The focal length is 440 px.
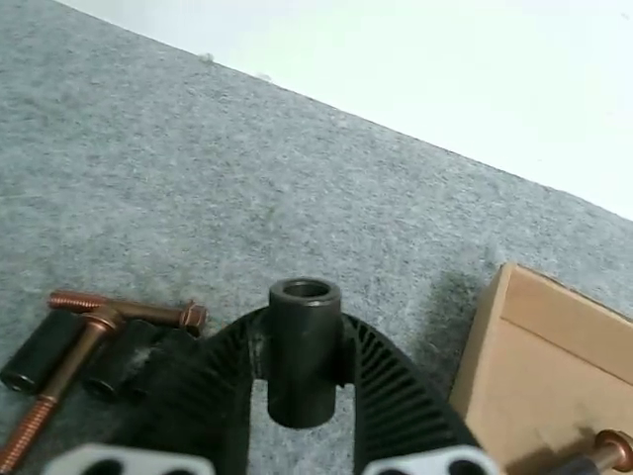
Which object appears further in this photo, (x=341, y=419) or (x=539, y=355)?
(x=539, y=355)

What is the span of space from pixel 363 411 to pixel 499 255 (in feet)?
0.965

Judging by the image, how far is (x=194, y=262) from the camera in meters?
0.267

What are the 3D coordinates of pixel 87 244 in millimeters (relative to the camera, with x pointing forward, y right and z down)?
(257, -139, 4)

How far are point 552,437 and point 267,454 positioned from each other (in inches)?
6.13

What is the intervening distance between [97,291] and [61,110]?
188 millimetres

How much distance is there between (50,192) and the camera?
0.279 m

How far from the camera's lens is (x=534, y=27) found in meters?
0.383

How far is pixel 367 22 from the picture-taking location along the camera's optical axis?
0.414 meters

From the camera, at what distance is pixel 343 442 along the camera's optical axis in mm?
211

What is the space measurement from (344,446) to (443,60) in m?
0.350

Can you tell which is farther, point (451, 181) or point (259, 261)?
point (451, 181)

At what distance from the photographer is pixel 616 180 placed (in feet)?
1.453

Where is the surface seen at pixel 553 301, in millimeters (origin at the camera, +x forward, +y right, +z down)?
(275, 138, 39)

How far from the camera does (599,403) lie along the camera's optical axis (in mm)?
268

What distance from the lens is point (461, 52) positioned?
1.346ft

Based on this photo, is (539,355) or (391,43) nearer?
(539,355)
